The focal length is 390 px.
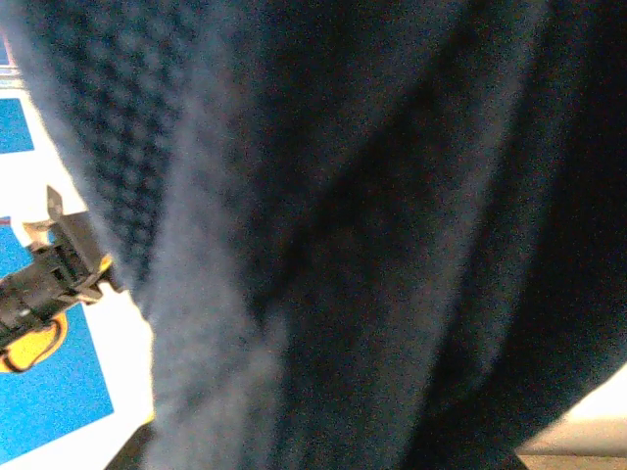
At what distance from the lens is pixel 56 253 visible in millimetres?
346

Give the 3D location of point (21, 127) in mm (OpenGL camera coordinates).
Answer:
(-531, 196, -696)

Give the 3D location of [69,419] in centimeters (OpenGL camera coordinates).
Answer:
(-44.8, -34.1, -70.3)

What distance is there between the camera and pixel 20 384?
0.668m

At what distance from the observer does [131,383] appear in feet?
2.507

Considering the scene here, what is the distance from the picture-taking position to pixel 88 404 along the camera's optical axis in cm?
72.1

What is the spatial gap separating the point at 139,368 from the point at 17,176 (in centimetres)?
42.7

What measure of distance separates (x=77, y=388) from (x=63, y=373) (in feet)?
0.128

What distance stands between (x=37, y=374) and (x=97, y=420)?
140 mm

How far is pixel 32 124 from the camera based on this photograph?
70.6cm

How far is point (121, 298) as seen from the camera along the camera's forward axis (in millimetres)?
767

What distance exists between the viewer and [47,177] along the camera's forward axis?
28.08 inches

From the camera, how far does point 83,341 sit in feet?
2.376

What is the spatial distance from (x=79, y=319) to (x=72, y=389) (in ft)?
0.418

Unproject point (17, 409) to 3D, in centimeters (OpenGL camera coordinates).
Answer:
(-51.2, -30.4, -66.3)

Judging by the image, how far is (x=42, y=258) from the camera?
0.346 meters
